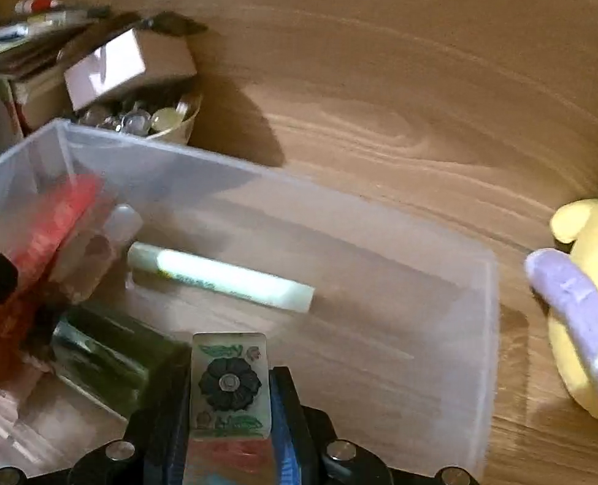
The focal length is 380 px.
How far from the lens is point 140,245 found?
0.673 ft

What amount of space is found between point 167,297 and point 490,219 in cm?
24.7

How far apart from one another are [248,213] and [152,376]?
9.4cm

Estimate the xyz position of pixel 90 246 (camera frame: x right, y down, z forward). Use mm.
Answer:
(-112, 0, 183)

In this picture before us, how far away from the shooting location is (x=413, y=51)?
0.23 metres

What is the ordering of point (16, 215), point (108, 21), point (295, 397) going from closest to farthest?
point (295, 397) < point (16, 215) < point (108, 21)

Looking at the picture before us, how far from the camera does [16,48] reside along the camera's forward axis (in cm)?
17.7

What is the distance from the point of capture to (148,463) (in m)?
0.06

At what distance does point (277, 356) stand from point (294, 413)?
9.8 cm

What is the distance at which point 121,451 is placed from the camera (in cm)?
6.4

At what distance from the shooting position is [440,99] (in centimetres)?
23.9

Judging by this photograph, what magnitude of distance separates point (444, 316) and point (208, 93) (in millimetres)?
242

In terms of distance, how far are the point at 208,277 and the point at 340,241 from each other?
0.239 ft

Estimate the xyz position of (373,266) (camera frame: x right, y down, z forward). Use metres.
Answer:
(0.036, 0.011, 0.183)

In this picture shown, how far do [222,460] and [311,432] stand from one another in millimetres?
84

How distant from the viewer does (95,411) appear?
14.6 centimetres

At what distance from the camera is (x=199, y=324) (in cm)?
19.1

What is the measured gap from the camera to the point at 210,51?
26.5 centimetres

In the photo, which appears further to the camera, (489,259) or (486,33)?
(486,33)

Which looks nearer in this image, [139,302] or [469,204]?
[139,302]

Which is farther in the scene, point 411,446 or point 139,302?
point 139,302

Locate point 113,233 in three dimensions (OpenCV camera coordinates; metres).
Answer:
(-0.106, -0.007, 0.201)

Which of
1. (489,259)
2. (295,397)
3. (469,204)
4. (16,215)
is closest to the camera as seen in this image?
(295,397)
